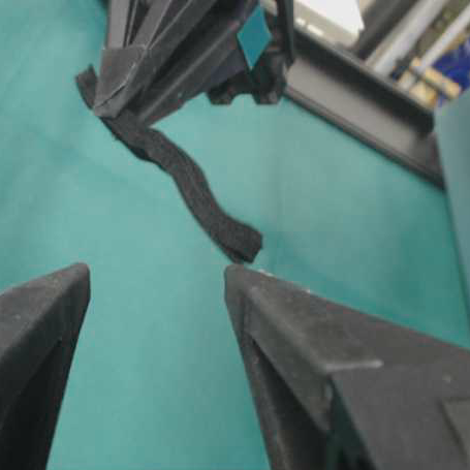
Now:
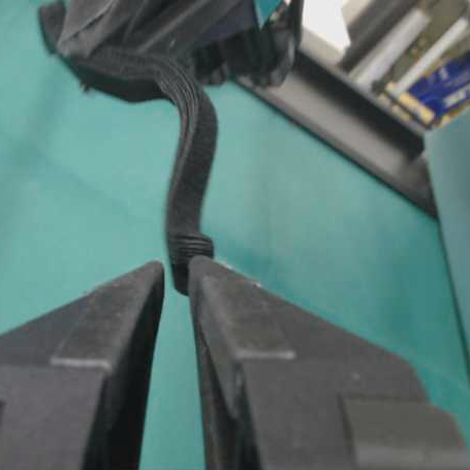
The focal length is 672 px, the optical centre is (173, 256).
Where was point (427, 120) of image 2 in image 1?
[452, 94]
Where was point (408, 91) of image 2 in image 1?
[433, 66]
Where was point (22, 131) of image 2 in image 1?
[56, 131]
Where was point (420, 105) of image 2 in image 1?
[446, 80]
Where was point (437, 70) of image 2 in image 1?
[462, 43]
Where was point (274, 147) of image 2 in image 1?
[286, 132]
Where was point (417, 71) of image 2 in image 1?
[442, 46]
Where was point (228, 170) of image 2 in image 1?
[243, 156]
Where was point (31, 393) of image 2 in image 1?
on the gripper
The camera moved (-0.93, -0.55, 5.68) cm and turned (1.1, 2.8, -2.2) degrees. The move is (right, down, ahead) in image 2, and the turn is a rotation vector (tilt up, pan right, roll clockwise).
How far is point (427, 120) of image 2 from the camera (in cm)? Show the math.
Match in image 1: (452, 94)
Lens distortion: small
With the camera's turn undone = (452, 94) rotated by (-1.1, -2.8, 2.2) degrees = (419, 120)
Shift in x = 419 - 427 = -8 px, too small to triangulate
Depth by eye ≈ 288.6 cm
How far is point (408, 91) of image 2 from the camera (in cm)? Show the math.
Match in image 1: (433, 66)
Lens distortion: small
With the camera's turn undone = (433, 66) rotated by (-1.1, -2.8, 2.2) degrees = (401, 92)
Shift in x = 401 - 408 = -7 px, too small to triangulate
Depth by eye ≈ 290.9 cm
